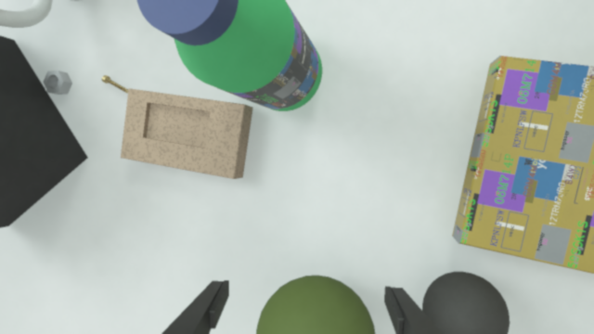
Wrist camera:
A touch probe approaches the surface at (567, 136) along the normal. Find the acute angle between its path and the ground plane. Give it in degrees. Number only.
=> 90
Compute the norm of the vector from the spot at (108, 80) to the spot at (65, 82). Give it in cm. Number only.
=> 3.5
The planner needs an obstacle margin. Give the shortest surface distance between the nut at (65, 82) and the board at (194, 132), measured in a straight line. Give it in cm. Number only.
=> 6.1
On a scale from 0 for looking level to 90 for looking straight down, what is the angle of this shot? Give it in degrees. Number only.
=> 77
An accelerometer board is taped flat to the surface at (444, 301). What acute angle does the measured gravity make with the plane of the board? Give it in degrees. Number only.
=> 40
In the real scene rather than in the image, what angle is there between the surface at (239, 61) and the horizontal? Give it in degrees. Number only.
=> 64
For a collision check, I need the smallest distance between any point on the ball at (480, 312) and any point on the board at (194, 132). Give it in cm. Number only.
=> 13.1
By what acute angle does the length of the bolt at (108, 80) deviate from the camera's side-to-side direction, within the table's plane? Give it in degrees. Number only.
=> 28
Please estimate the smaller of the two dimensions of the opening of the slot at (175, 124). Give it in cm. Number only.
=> 2.4
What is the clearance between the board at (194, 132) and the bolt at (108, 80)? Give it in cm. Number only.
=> 0.9
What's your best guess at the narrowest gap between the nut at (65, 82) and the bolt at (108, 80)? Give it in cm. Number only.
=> 2.9
